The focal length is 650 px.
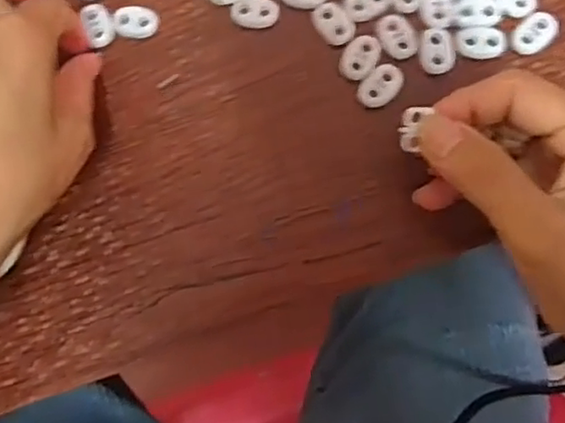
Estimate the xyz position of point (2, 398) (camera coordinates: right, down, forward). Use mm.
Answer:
(-132, 88, 316)

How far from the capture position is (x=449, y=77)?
0.310 metres

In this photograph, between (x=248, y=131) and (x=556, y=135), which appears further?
(x=248, y=131)

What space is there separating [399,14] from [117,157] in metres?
0.157

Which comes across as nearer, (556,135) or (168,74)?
(556,135)

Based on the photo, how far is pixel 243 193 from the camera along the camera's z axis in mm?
321

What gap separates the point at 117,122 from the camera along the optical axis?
1.056 feet

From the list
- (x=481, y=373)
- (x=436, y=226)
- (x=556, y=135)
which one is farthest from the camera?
(x=481, y=373)

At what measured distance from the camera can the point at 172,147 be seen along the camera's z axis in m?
0.322

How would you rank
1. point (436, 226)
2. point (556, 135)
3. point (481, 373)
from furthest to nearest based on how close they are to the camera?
point (481, 373)
point (436, 226)
point (556, 135)

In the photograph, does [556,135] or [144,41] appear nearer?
[556,135]

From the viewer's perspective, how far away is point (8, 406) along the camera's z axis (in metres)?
0.316

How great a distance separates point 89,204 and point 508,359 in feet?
0.875

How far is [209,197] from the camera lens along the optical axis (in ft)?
1.054

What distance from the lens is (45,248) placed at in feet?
1.063

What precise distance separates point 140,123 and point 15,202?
0.303ft

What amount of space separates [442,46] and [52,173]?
0.188 meters

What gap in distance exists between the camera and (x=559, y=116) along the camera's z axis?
0.251 m

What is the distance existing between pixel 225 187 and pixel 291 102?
5.3 centimetres

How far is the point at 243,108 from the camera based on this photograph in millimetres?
322

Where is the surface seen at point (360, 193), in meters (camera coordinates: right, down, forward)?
(0.038, -0.009, 0.315)

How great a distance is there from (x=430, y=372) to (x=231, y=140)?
20.5cm

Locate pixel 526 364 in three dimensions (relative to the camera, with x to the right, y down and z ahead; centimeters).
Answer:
(14.8, 9.1, 41.0)
